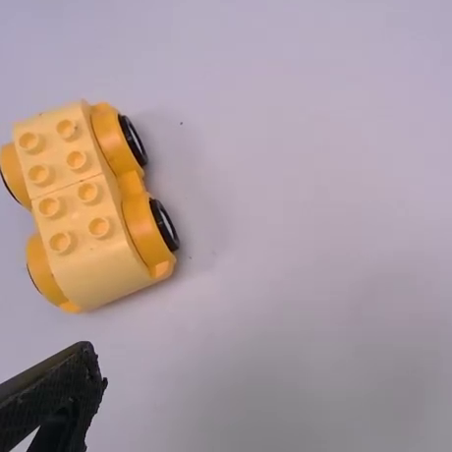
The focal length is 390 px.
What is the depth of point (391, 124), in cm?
21.6
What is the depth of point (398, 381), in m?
0.181
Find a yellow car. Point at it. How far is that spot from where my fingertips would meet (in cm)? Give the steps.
Where the fingertips would meet: at (287, 361), depth ≈ 9.5 cm
Yellow car: at (84, 206), depth ≈ 15.7 cm
Ahead = object depth - fingertip depth = 15.7 - 9.5 = 6.2 cm
Right of the fingertips ≈ -8.2 cm
Down from the fingertips ≈ -4.0 cm
Total distance = √(ahead² + right² + down²) = √(6.2² + (-8.2)² + (-4.0)²) = 11.0 cm
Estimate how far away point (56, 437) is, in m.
0.081
